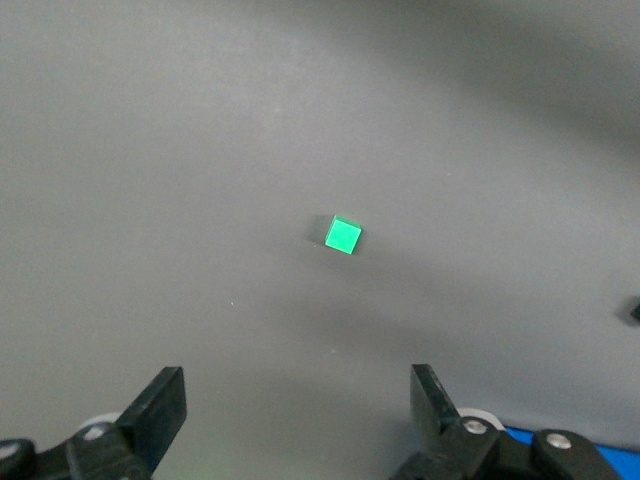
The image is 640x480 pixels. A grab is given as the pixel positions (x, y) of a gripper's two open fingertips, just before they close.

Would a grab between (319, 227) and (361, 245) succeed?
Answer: Yes

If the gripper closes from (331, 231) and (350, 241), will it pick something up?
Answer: No

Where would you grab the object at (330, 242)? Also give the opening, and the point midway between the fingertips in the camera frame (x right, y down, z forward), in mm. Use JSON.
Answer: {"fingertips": [[322, 225], [362, 240]], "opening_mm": 57, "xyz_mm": [25, -15, 512]}

